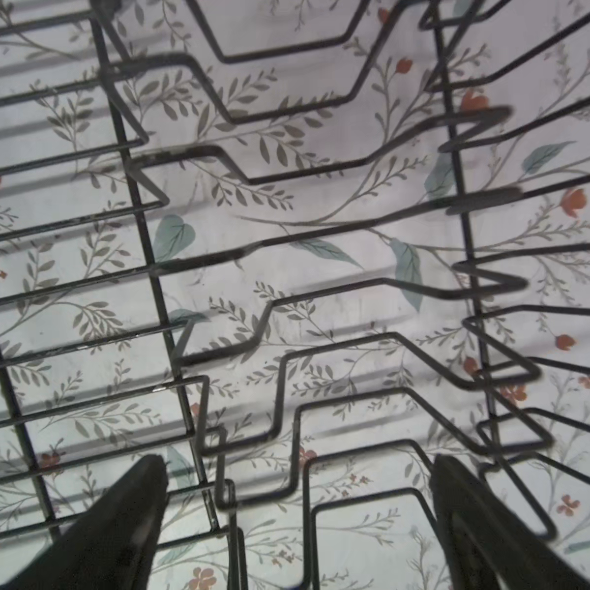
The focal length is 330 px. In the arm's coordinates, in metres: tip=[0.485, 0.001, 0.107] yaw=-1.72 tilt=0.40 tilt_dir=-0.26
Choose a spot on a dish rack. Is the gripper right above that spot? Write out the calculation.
Dish rack: at (505, 367)
Going straight down, the gripper lands at: (289, 372)
Gap right in the picture ≈ 0.125 m
Gap up in the picture ≈ 0.000 m
Picture right, in the arm's axes = (cos(yaw), sin(yaw)) = (cos(-1.72), sin(-1.72)) = (-0.149, -0.989)
Picture up, in the arm's axes = (-sin(yaw), cos(yaw)) = (0.989, -0.149)
Move = gap right × picture right + gap up × picture up = 0.125 × (-0.149, -0.989) + 0.000 × (0.989, -0.149) = (-0.019, -0.124) m
Goal = tip + move = (0.485, 0.001) + (-0.019, -0.124) = (0.466, -0.123) m
Distance to move = √((-0.019)² + (-0.124)²) = 0.125 m
Lined up (within 0.02 m)? 0.125 ≥ 0.02, so no
